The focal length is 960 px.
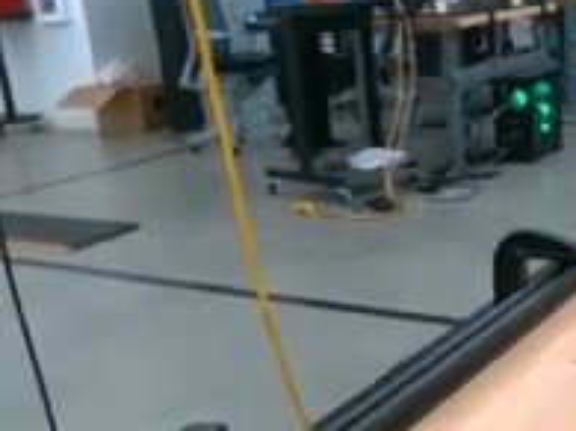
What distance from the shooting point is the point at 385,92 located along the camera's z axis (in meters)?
4.146

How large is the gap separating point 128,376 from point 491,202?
5.317ft

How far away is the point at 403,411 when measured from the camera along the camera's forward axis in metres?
0.523

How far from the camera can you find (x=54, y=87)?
5550 millimetres

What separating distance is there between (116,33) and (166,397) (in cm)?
356.6

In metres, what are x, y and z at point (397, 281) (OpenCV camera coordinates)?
(0.313, 0.189, 2.703)

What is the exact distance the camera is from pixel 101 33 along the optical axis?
538.8 centimetres

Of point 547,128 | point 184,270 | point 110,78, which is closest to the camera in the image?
point 184,270

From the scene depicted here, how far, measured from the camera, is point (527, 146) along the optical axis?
4.015 metres

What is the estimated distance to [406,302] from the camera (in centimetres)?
252.8

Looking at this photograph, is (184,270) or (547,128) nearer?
(184,270)

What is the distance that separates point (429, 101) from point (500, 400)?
11.513 ft

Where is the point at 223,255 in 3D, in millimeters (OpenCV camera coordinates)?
(-194, 132, 3164)

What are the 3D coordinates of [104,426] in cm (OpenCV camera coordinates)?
(-37.6, 44.9, 210.1)

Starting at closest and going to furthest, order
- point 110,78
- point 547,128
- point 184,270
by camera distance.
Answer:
1. point 184,270
2. point 547,128
3. point 110,78

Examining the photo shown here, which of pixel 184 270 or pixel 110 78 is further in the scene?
pixel 110 78

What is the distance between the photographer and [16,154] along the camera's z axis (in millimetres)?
5105

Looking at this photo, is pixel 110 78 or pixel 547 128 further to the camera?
pixel 110 78

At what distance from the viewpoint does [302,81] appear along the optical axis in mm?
3982

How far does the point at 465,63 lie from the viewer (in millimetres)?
4133

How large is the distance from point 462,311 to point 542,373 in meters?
1.886

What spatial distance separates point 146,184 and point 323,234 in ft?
4.192

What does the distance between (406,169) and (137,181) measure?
1.212 meters
